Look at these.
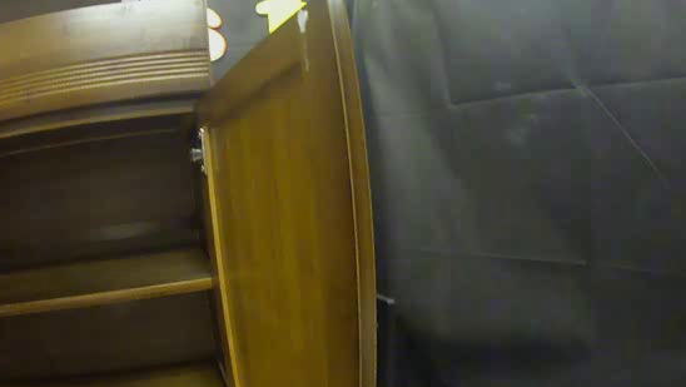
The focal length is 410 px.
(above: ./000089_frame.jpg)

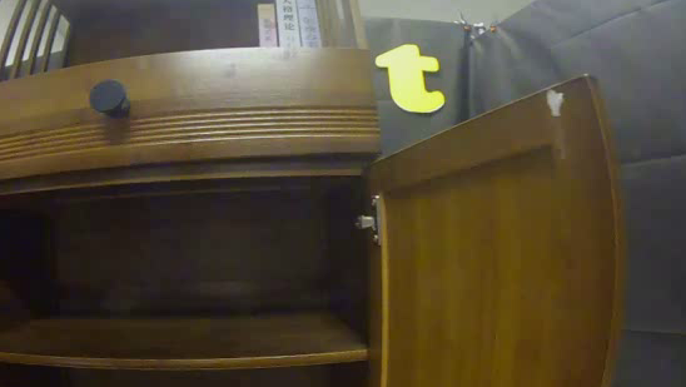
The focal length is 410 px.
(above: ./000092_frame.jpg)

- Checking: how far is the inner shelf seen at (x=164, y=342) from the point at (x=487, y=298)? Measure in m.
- approx 0.342 metres
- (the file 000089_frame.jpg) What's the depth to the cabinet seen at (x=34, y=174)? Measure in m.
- Roughly 0.543 metres.
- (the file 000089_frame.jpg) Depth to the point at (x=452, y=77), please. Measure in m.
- Roughly 0.927 metres from the viewpoint.
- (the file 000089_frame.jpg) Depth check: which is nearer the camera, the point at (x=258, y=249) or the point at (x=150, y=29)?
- I'd say the point at (x=258, y=249).
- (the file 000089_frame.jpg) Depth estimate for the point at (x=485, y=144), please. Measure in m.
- The point at (x=485, y=144) sits about 0.849 metres away.
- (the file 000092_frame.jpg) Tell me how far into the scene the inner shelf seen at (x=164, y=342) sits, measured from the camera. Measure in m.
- 0.383 metres or so.
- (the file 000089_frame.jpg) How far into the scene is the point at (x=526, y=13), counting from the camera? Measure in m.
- That's 0.748 metres.
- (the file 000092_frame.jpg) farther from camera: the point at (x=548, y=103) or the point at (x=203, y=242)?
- The point at (x=203, y=242), by depth.
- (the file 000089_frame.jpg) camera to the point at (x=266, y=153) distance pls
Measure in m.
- 0.260 metres.
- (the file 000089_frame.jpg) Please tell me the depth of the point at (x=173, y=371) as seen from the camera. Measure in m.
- Maybe 0.612 metres.
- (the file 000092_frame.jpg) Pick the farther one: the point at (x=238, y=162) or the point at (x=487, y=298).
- the point at (x=238, y=162)
